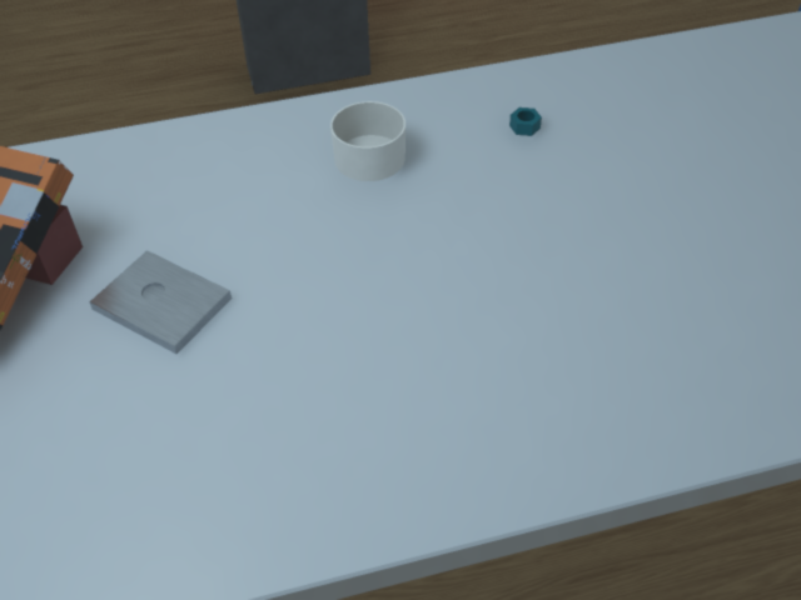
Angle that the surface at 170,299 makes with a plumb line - 89 degrees
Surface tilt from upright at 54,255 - 0 degrees
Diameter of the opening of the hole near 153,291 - 0.7 inches
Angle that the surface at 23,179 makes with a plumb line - 68 degrees
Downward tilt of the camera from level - 48 degrees
